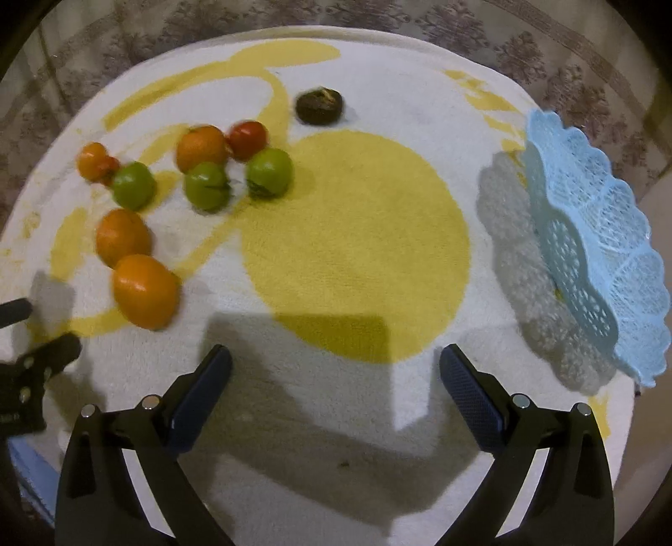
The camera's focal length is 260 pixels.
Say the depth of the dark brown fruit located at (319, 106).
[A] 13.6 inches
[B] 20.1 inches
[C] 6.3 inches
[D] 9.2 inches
[C] 6.3 inches

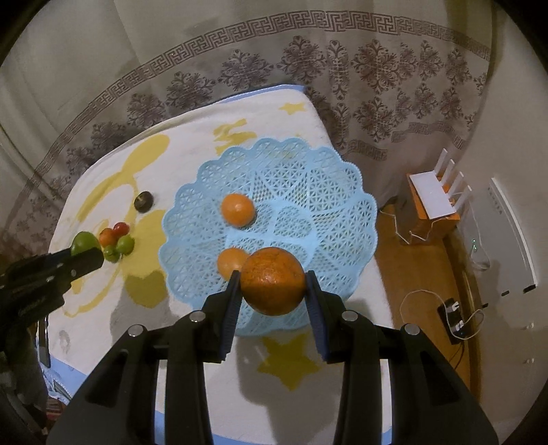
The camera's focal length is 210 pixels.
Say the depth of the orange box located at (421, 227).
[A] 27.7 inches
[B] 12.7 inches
[A] 27.7 inches

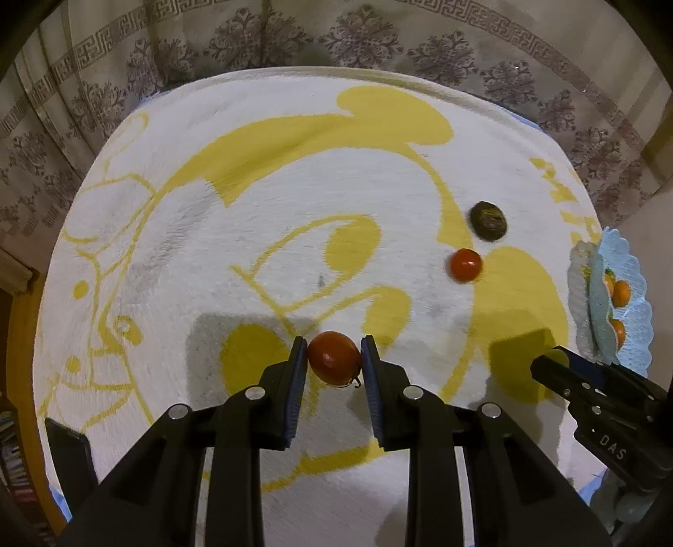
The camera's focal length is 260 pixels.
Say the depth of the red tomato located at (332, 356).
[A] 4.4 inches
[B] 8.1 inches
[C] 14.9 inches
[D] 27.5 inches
[A] 4.4 inches

